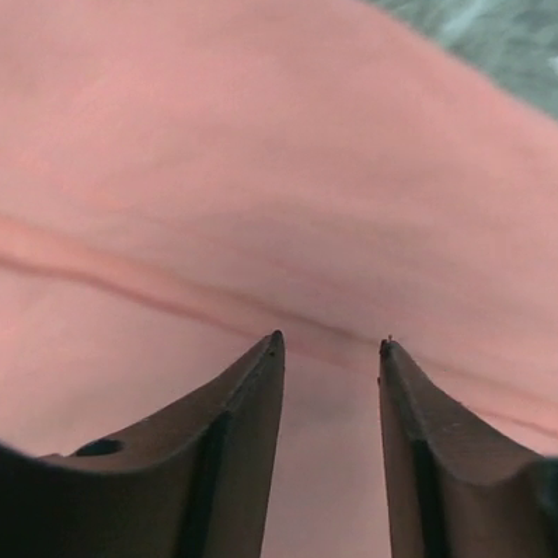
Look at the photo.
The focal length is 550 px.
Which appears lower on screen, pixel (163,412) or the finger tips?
pixel (163,412)

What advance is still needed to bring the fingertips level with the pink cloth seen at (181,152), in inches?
2.3 in

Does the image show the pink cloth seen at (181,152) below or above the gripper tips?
above

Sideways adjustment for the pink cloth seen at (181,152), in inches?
left by 1.9 in

